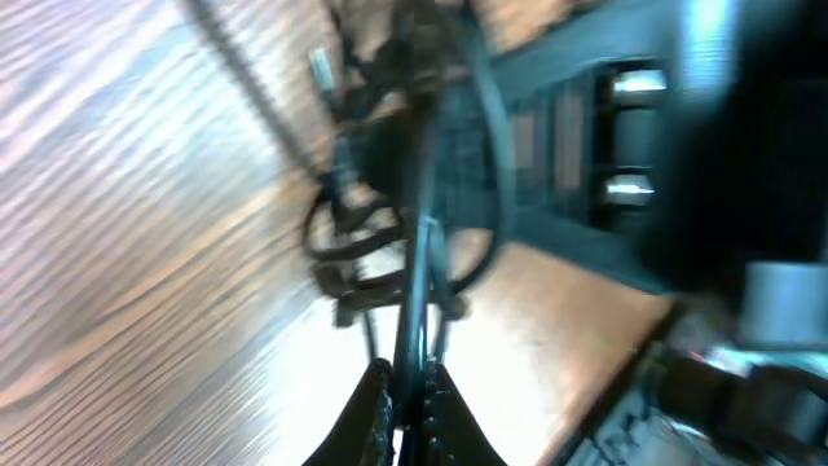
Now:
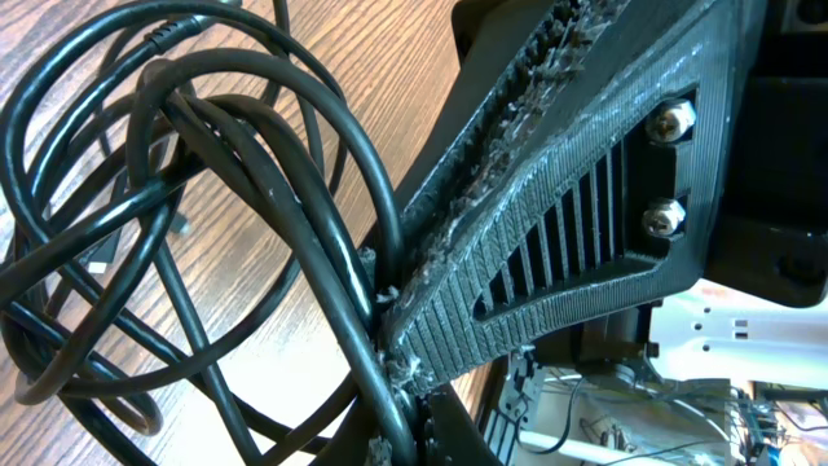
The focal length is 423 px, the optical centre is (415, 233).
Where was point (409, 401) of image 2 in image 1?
moved
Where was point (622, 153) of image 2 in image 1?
moved
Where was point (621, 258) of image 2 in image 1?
moved
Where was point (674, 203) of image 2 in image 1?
moved
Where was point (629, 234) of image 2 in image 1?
moved
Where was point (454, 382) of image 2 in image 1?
[555, 396]
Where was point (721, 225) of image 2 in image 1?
moved
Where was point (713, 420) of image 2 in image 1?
out of view
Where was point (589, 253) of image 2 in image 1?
moved
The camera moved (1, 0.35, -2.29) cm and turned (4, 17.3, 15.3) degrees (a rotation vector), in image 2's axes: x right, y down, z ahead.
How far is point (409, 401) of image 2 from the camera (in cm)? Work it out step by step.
Match in image 1: it moved, so can't triangulate
Estimated depth ≈ 7.0 cm
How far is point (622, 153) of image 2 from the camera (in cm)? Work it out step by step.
Match in image 1: it moved, so can't triangulate
Estimated depth ≈ 8.0 cm
